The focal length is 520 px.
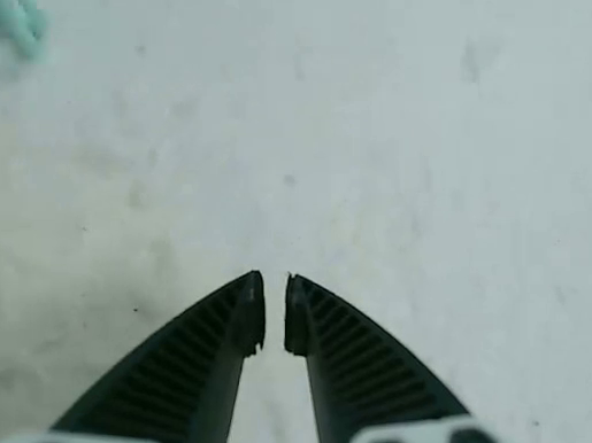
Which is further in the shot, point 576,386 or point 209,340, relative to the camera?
point 576,386

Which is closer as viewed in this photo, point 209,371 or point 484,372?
point 209,371

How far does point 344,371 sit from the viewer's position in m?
0.100

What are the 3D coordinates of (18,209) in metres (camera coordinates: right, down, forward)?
(-0.109, -0.005, 0.207)

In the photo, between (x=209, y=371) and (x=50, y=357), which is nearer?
(x=209, y=371)

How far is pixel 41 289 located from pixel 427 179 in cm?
16.8

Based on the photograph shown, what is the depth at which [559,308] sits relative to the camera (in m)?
0.220

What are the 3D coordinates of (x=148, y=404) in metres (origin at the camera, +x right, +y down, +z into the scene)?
(-0.025, 0.031, 0.089)

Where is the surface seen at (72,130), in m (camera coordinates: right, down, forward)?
(-0.096, -0.040, 0.226)

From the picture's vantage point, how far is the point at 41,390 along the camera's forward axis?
0.180 m

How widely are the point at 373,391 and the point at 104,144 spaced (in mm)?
176

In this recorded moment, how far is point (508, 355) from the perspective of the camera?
0.676ft

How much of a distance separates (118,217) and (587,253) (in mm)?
207

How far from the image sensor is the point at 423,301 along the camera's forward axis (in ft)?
0.696

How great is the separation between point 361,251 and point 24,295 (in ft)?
0.430

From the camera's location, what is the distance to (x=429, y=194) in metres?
0.237

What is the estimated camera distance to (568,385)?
0.667ft

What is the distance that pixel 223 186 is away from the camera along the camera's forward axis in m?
0.225

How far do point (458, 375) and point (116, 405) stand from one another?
5.79 inches

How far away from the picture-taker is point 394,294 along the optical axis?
0.696 feet
